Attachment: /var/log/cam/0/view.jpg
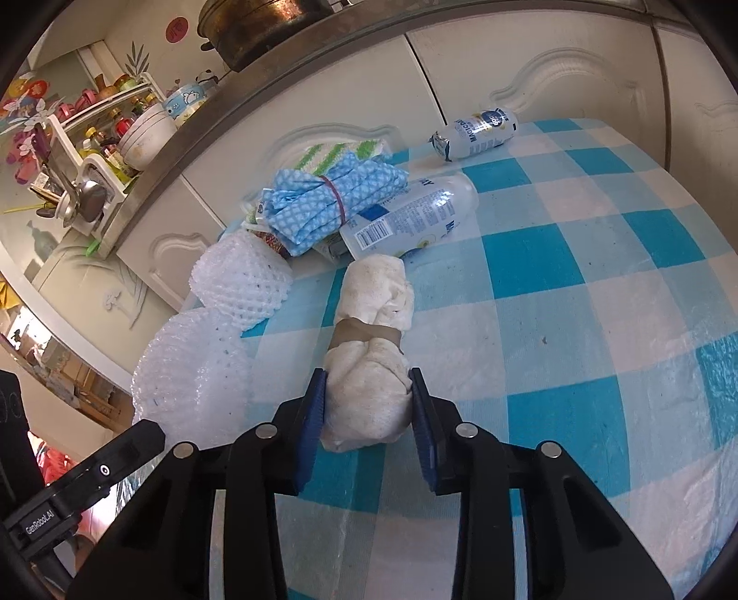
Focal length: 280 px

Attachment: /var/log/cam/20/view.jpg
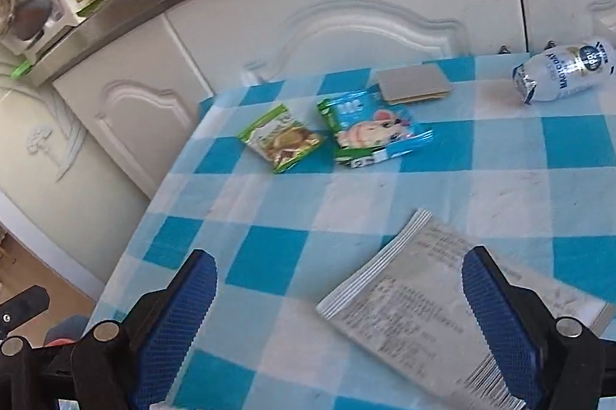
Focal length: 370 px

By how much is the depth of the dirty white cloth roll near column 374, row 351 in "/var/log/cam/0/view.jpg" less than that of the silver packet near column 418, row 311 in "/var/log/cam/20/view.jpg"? 2.8 inches
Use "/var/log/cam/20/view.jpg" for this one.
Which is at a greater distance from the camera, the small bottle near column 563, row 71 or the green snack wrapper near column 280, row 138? the green snack wrapper
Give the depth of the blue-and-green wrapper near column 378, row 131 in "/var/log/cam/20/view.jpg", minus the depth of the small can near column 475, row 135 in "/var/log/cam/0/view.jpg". 2.8 inches
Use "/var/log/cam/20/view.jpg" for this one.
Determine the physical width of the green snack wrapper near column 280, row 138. 1.9 inches
